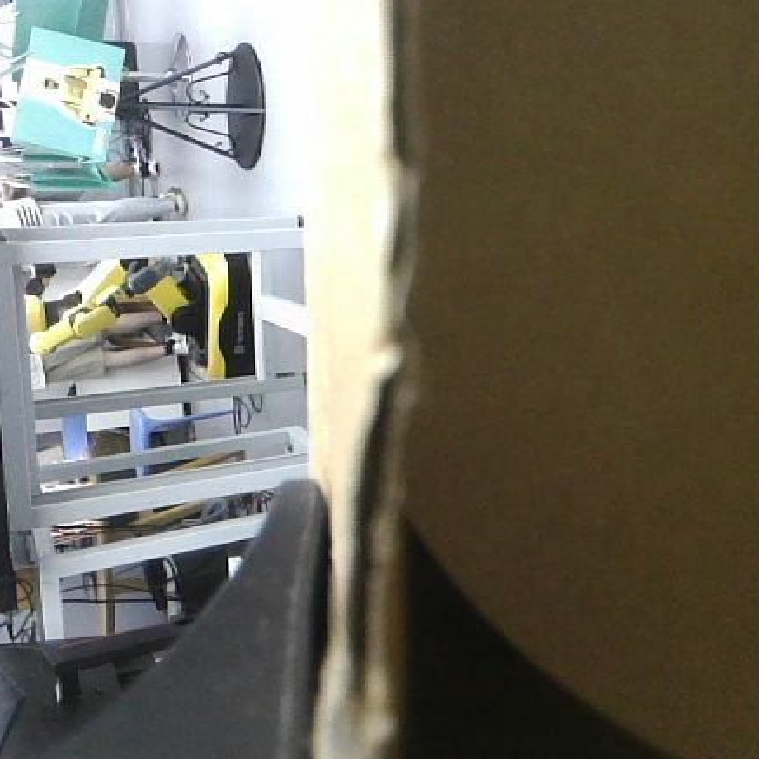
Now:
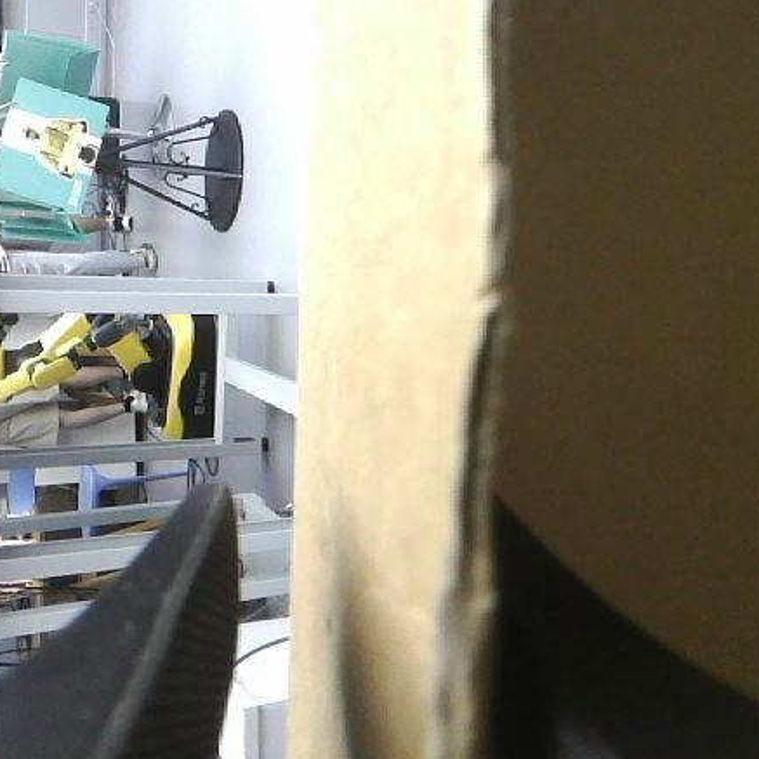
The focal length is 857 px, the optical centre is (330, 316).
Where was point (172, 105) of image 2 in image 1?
[188, 43]
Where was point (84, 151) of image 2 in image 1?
[103, 97]
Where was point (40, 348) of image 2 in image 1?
[80, 298]
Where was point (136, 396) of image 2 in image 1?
[177, 340]
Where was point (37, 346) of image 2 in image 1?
[76, 296]
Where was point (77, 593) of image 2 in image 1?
[136, 530]
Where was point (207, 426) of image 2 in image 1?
[248, 364]
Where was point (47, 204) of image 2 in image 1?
[73, 153]
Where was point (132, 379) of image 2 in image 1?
[172, 323]
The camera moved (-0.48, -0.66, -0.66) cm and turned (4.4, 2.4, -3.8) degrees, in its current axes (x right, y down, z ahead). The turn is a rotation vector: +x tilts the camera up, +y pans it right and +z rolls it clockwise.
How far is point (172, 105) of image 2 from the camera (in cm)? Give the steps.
In image 1: (188, 43)
Lens distortion: small
Without the rotation = (188, 43) rotated by (-4.4, -2.4, 3.8) degrees = (170, 102)
Shift in y = 102 − 105 = -3 px, too small to triangulate
Depth ≈ 375.4 cm
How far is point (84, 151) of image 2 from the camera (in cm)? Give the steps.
In image 1: (103, 97)
Lens distortion: small
Without the rotation = (103, 97) rotated by (-4.4, -2.4, 3.8) degrees = (81, 148)
Shift in x = 81 − 84 = -3 px, too small to triangulate
Depth ≈ 295.8 cm
